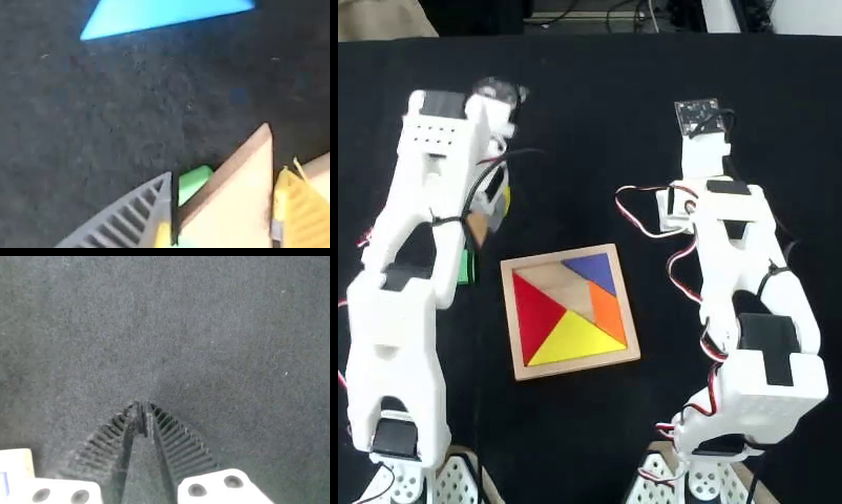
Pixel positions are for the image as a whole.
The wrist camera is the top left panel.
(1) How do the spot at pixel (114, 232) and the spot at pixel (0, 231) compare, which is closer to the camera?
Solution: spot at pixel (114, 232)
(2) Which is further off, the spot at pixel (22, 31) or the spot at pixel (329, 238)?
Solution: spot at pixel (22, 31)
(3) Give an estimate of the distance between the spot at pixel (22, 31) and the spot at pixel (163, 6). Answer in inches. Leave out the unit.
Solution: 1.5
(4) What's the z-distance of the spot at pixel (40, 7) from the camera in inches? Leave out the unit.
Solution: 4.8
